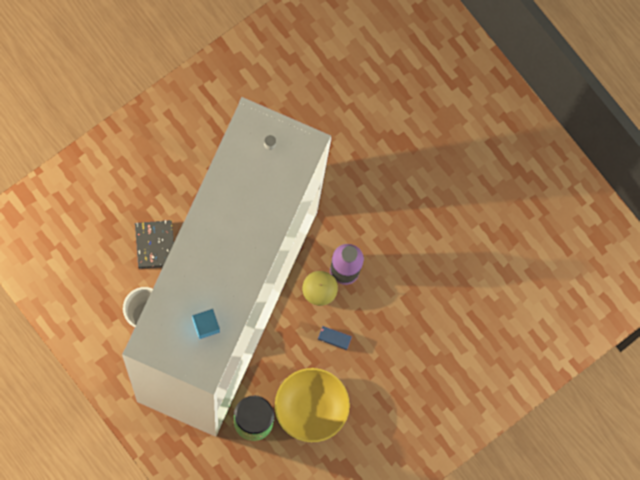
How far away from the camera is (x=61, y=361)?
401.1 centimetres

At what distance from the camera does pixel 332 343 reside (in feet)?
13.184

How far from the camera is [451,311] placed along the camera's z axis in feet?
13.334

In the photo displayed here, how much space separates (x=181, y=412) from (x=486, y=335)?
62.6cm

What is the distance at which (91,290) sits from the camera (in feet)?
13.261

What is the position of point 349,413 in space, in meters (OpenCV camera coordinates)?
(0.057, 0.333, 4.014)

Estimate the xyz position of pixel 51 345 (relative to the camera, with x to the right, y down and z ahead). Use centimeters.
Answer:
(-51.5, 20.2, 401.6)

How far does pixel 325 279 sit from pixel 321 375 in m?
0.184

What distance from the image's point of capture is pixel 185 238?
11.393ft

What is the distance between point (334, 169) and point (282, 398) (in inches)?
18.41

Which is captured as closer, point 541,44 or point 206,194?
point 206,194

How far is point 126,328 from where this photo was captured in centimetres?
403.0

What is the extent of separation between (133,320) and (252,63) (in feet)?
1.861

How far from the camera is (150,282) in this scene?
4.050m

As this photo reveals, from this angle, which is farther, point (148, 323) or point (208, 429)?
point (208, 429)

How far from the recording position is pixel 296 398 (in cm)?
401.1

